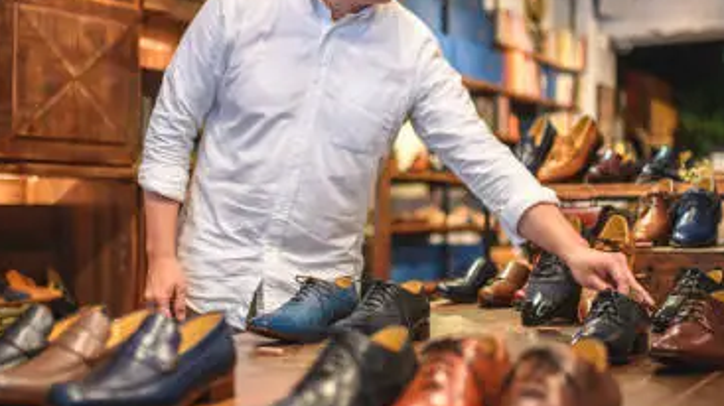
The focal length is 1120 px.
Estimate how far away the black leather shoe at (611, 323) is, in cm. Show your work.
Edge pixels: (586, 313), (646, 346)
Actual span across the line of sight ≈ 12.2 cm
Span in pixels = sqrt((646 - 586)^2 + (346 - 313)^2) = 68 px
Distance = focal length * actual span / span in pixels = 1120 * 12.2 / 68 = 200.9 cm
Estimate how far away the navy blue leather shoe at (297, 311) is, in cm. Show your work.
Edge pixels: (273, 339), (350, 277)
Actual span across the line of sight ≈ 18.4 cm
Span in pixels = sqrt((350 - 273)^2 + (339 - 277)^2) = 99 px
Distance = focal length * actual span / span in pixels = 1120 * 18.4 / 99 = 208.2 cm
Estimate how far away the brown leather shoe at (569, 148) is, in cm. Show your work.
Edge pixels: (589, 115), (547, 183)
Actual span across the line of sight ≈ 29.6 cm
Span in pixels = sqrt((589 - 547)^2 + (183 - 115)^2) = 80 px
Distance = focal length * actual span / span in pixels = 1120 * 29.6 / 80 = 414.4 cm
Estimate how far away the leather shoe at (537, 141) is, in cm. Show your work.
Edge pixels: (553, 123), (522, 163)
Actual span across the line of sight ≈ 19.7 cm
Span in pixels = sqrt((553 - 522)^2 + (163 - 123)^2) = 51 px
Distance = focal length * actual span / span in pixels = 1120 * 19.7 / 51 = 432.6 cm
